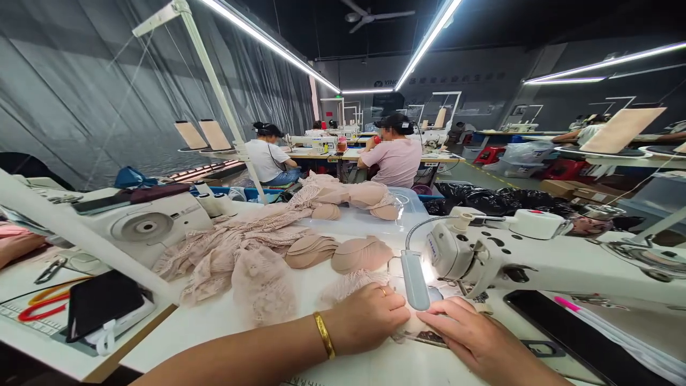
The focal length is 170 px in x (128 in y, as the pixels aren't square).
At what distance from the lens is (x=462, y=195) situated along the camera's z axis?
549 mm

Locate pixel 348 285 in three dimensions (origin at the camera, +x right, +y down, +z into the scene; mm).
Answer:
(12, 247, 332)

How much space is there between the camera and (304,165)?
6.035 feet

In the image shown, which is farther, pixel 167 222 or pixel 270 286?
pixel 167 222

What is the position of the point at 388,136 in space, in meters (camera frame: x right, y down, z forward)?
(0.312, -0.512, 1.135)

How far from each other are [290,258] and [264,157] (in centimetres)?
120.6

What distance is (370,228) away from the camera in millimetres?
517

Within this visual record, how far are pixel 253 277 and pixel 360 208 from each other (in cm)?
39.4

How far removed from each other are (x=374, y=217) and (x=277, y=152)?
3.711 ft

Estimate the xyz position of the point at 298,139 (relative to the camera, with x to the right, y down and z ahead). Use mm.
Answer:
(-458, -743, 1726)

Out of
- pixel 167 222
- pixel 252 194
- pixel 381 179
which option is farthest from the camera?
pixel 381 179

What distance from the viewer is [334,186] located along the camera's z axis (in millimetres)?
591

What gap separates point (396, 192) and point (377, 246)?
403 millimetres

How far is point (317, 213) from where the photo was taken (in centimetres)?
55.3

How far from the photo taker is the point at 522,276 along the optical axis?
0.171 m

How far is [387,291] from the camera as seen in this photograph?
285mm

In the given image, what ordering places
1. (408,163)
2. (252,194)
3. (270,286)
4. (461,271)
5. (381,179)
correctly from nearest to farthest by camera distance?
(461,271) < (270,286) < (252,194) < (408,163) < (381,179)

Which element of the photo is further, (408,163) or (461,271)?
(408,163)

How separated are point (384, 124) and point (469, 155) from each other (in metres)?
3.910

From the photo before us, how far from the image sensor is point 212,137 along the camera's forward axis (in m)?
0.496

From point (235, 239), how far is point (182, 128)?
506 millimetres

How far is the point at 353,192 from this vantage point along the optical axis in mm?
596
